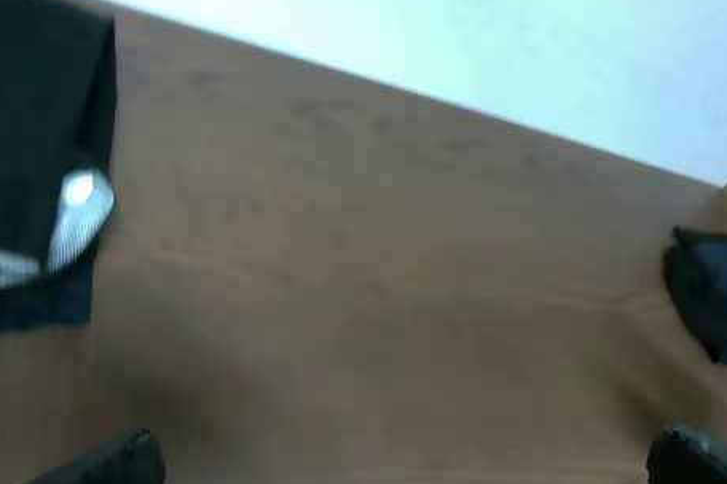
I'd like to know the vertical offset, gripper frame, from my fingers' line to the dark cloth at pixel (x=7, y=88). Up by 3.3 centimetres.
How far ahead of the fingertips, along the gripper's axis, is the dark cloth at pixel (x=7, y=88)? Approx. 26.9 centimetres.
For alignment with the dark cloth at pixel (x=7, y=88), would you move the gripper left or right? Left.
